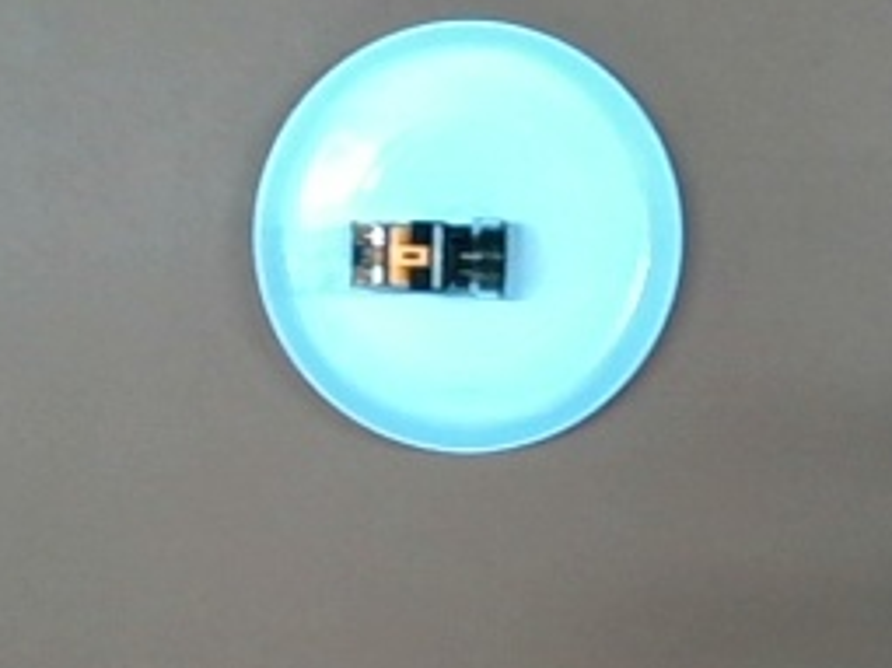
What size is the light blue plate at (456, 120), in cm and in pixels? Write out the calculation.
True span ≈ 18.6 cm
Opposite edges: (317, 387), (619, 85)
Span in the image = √((619 − 317)² + (387 − 85)²) = 427 px
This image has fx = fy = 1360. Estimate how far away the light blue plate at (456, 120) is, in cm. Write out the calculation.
Depth = focal length × true span ÷ span in the image = 1360 × 18.6 ÷ 427 = 59.2 cm
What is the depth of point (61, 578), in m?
0.64
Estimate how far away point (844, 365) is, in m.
0.61
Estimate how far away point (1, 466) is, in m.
0.63
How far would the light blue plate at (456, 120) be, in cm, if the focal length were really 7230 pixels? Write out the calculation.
Depth = focal length × true span ÷ span in the image = 7230 × 18.6 ÷ 427 = 314.9 cm
